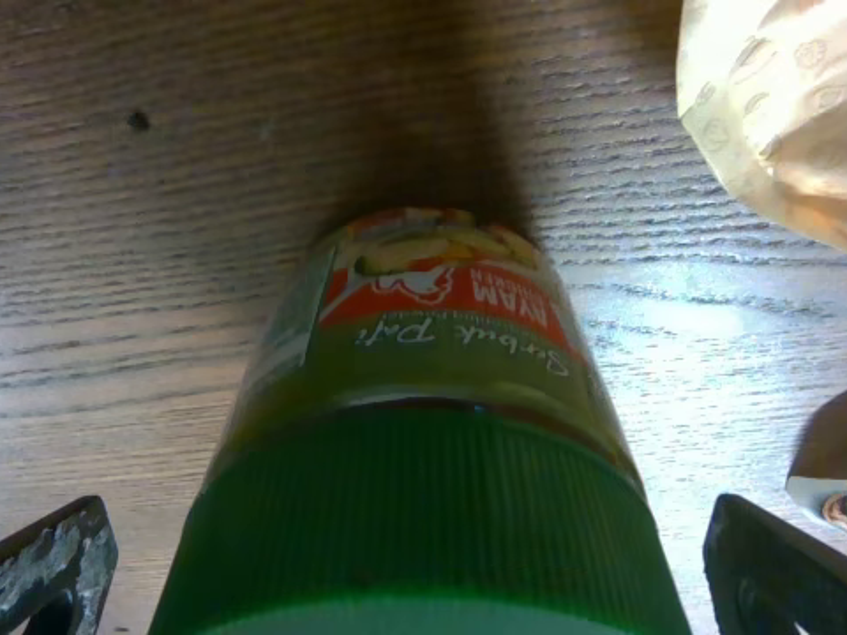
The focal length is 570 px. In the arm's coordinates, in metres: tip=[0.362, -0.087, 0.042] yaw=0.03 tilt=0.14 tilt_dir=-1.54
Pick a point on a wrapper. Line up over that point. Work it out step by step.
Wrapper: pixel (832, 85)
Going straight down, the gripper lands at: (414, 345)
Gap right in the picture ≈ 0.061 m
Gap up in the picture ≈ 0.065 m
Picture right, in the arm's axes = (cos(yaw), sin(yaw)) = (cos(0.03), sin(0.03)) = (1.000, 0.030)
Picture up, in the arm's axes = (-sin(yaw), cos(yaw)) = (-0.030, 1.000)
Move = gap right · picture right + gap up · picture up = 0.061 · (1.000, 0.030) + 0.065 · (-0.030, 1.000) = (0.059, 0.067) m
Goal = tip + move = (0.362, -0.087) + (0.059, 0.067) = (0.421, -0.020) m
Distance to move = √(0.059² + 0.067²) = 0.089 m
Lined up to begin with (within 0.02 m)? 0.089 ≥ 0.02, so no
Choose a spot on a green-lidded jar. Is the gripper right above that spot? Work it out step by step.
Green-lidded jar: pixel (420, 503)
Going straight down, the gripper lands at: (414, 345)
Gap right in the picture ≈ 0.001 m
Gap up in the picture ≈ 0.037 m, ignoring height (the point only appears below the landing spot because of the viewpoint)
Picture right, in the arm's axes = (cos(yaw), sin(yaw)) = (cos(0.03), sin(0.03)) = (1.000, 0.030)
Picture up, in the arm's axes = (-sin(yaw), cos(yaw)) = (-0.030, 1.000)
Move = gap right · picture right + gap up · picture up = 0.001 · (1.000, 0.030) + 0.037 · (-0.030, 1.000) = (0.000, 0.037) m
Goal = tip + move = (0.362, -0.087) + (0.000, 0.037) = (0.362, -0.050) m
Distance to move = √(0.000² + 0.037²) = 0.037 m
Lined up (within 0.02 m)? 0.037 ≥ 0.02, so no
